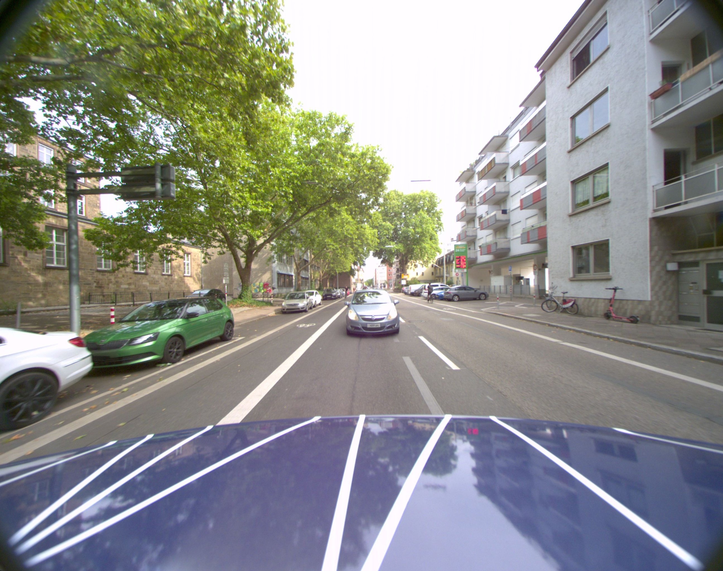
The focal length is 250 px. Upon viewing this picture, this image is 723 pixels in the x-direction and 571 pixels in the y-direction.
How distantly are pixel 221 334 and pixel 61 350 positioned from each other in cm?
412

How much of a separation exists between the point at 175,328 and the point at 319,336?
4049 millimetres

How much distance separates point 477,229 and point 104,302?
40.1m

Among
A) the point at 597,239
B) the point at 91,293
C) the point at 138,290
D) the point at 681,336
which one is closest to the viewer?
the point at 681,336

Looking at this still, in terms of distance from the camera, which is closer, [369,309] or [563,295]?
[369,309]

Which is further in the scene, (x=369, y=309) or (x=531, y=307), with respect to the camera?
(x=531, y=307)

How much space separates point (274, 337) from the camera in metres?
8.96

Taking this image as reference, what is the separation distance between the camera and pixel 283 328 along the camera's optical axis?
10.8m

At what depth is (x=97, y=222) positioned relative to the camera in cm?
1769

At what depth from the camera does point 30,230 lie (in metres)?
14.9

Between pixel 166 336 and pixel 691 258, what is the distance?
47.6 ft

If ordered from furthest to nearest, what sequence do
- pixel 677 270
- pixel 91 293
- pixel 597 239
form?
pixel 91 293
pixel 597 239
pixel 677 270

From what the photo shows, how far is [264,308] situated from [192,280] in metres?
21.5

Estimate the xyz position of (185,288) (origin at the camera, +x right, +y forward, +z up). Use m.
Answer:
(-23.32, 33.32, 0.01)

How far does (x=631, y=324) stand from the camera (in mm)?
8463

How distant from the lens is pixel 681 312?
802 cm

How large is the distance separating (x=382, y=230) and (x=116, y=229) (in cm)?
5458

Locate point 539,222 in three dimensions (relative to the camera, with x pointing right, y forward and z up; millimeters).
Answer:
(14531, 20882, 5387)

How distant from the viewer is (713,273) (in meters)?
7.25

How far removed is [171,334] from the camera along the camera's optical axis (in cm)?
570

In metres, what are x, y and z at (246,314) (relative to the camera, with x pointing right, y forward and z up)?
(-7.53, 16.49, -1.69)

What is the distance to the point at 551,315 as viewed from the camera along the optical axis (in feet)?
39.0

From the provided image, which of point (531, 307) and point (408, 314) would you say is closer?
point (408, 314)
